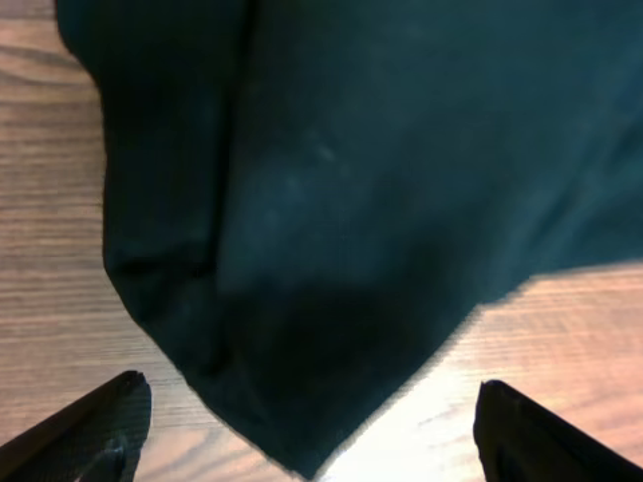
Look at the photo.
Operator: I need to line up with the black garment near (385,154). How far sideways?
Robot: Right 0.7 in
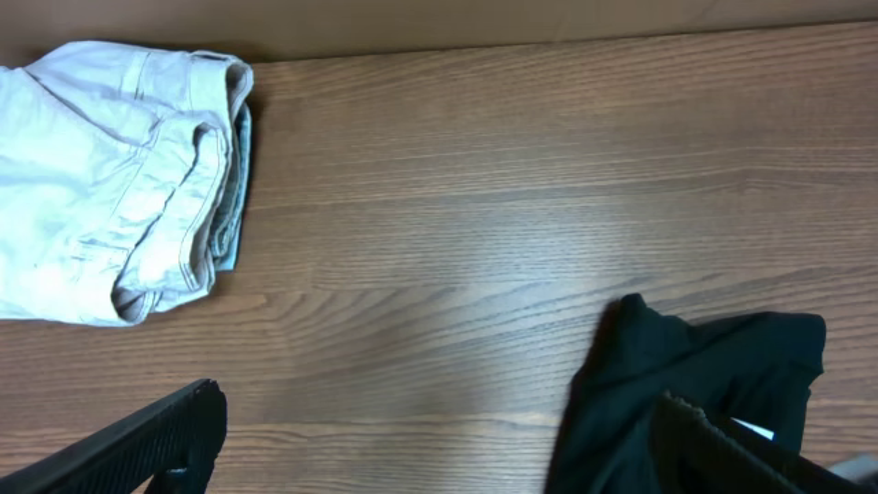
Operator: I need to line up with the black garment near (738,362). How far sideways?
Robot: Right 10.2 in
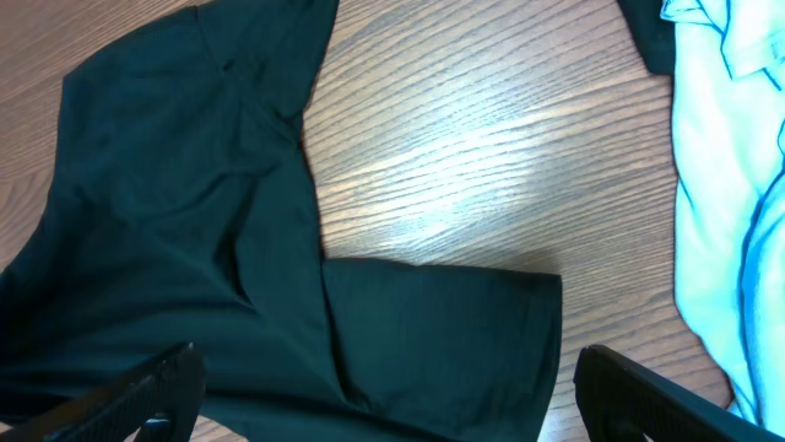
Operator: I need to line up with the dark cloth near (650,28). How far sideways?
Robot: Right 7.4 in
